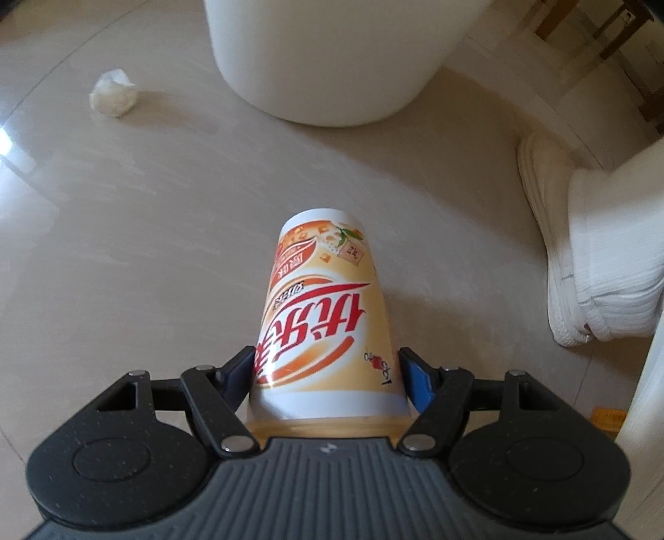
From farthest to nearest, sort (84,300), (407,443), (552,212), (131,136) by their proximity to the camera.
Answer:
(552,212) → (131,136) → (84,300) → (407,443)

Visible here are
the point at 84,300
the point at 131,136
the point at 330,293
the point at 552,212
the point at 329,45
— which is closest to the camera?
the point at 330,293

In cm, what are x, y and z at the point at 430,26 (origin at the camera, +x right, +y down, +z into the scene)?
(6.1, -15.5, 13.1)

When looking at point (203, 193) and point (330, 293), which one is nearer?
point (330, 293)

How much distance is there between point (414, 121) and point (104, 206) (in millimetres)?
289

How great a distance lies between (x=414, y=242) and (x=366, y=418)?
0.172 metres

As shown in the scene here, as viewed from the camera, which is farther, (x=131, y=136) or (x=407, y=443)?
(x=131, y=136)

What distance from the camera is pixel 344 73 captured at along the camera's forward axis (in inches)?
6.89

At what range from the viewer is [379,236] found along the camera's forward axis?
0.230 m

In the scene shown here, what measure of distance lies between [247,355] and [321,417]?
0.048 meters

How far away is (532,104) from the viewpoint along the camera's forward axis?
1.090 ft

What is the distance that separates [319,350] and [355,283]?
0.116ft

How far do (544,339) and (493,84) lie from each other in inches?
13.40

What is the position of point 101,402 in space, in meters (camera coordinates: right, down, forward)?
(-0.067, 0.035, 0.067)

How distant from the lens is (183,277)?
196 mm

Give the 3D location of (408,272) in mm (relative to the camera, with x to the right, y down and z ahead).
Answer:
(60, -8, 229)

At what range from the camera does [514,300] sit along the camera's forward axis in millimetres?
246

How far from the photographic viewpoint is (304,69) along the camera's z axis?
17.3cm

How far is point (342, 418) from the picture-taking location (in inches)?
3.50

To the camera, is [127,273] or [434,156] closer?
[127,273]

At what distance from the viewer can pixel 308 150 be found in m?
0.234

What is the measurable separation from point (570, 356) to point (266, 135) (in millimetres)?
374

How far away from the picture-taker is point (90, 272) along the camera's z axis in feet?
0.594
